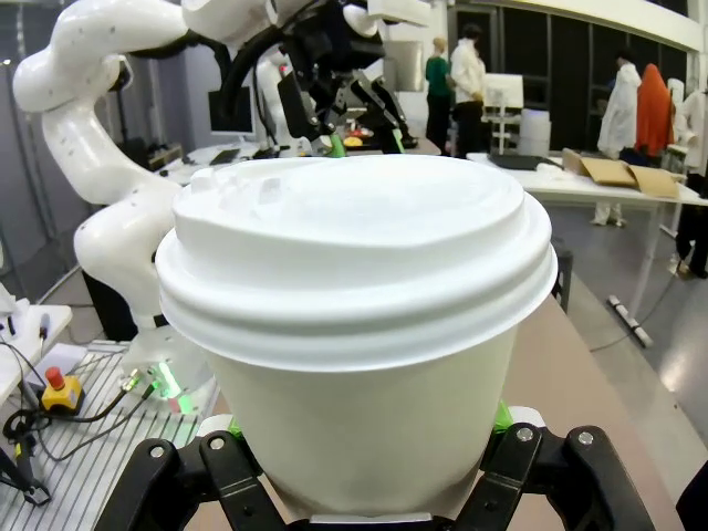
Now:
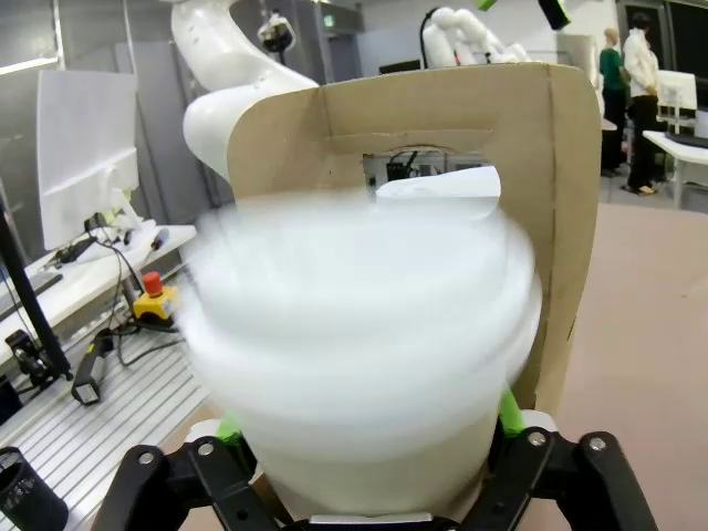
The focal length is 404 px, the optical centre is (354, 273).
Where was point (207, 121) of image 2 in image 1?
[98, 244]
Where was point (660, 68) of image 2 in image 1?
[488, 71]
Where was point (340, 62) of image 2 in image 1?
[166, 83]
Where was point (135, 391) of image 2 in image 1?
[77, 483]
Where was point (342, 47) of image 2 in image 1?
[169, 66]
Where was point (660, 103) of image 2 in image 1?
[486, 105]
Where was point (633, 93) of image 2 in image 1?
[458, 99]
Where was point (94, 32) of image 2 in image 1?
out of view
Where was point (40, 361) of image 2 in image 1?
out of view
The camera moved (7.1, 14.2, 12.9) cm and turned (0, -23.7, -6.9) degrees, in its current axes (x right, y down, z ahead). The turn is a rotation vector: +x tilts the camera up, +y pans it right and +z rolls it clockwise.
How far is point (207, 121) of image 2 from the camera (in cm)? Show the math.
Same point in image 1: (98, 244)
Lens distortion: too large to triangulate
Depth by eye ≈ 52.1 cm
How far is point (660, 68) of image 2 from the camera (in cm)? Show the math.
Same point in image 1: (488, 71)
Lens distortion: too large to triangulate
Depth by eye ≈ 398.7 cm
